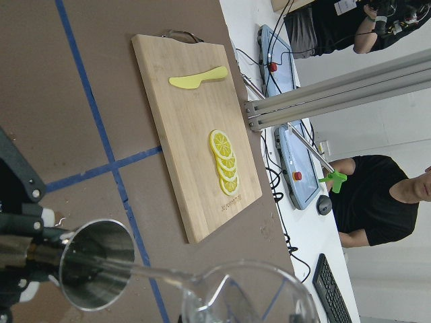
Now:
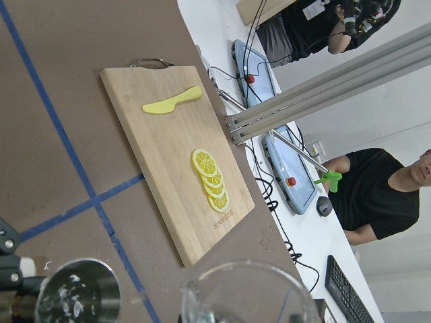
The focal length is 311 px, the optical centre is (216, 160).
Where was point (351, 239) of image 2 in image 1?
[344, 241]
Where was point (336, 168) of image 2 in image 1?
[341, 169]
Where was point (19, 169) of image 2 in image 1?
[45, 123]
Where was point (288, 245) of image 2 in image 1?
[286, 238]
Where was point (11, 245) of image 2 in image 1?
[37, 195]
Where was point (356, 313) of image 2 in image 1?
[337, 312]
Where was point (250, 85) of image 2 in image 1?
[272, 73]
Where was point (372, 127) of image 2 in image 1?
[382, 134]
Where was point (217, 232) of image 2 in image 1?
[223, 214]
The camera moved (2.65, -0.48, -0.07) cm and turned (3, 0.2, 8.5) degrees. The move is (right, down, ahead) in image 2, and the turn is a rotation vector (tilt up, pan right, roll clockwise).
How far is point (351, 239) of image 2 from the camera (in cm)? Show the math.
In image 1: (344, 241)
Lens distortion: small
With the camera's turn undone = (344, 241) rotated by (-3, -0.2, -8.5) degrees = (356, 238)
Shift in x = 356 − 351 = 5 px, too small to triangulate
Estimated depth ≈ 163.4 cm
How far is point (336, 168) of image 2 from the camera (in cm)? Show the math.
In image 1: (341, 169)
Lens distortion: small
With the camera's turn undone = (341, 169) rotated by (-3, -0.2, -8.5) degrees = (341, 167)
Shift in x = 341 − 336 = 5 px, too small to triangulate
Estimated depth ≈ 170.1 cm
